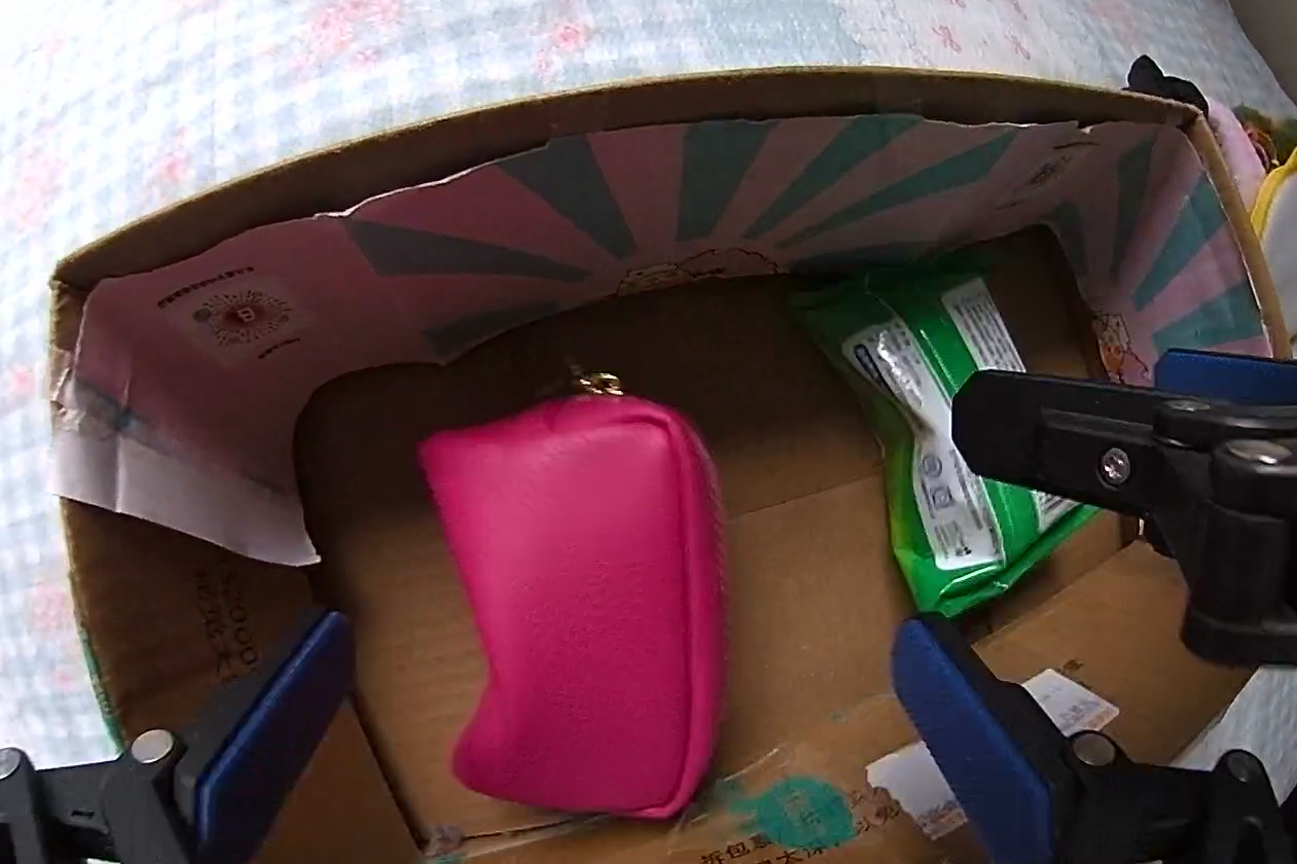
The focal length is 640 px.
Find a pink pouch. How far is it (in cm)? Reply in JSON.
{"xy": [582, 514], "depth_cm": 12.5}
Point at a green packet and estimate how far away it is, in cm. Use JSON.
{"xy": [908, 333], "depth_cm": 17.3}
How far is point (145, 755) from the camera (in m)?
0.061
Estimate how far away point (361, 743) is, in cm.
15.7
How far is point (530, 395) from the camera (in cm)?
18.5
